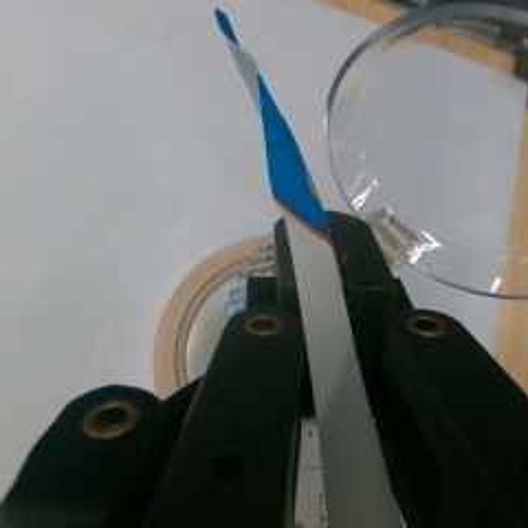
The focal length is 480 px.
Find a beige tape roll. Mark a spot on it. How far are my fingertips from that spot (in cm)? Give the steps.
Where the fingertips would meet: at (328, 272), depth: about 11.2 cm
Beige tape roll: at (225, 262), depth: about 15.2 cm
Forward = object depth - fingertip depth = 15.2 - 11.2 = 4.0 cm
Right of the fingertips: about -2.9 cm
Down from the fingertips: about -0.2 cm
Straight-line distance = sqrt(forward^2 + right^2 + down^2) = sqrt(4.0^2 + (-2.9)^2 + (-0.2)^2) = 4.9 cm
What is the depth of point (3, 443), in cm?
21.0
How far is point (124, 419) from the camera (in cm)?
6.3
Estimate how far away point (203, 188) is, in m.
0.26
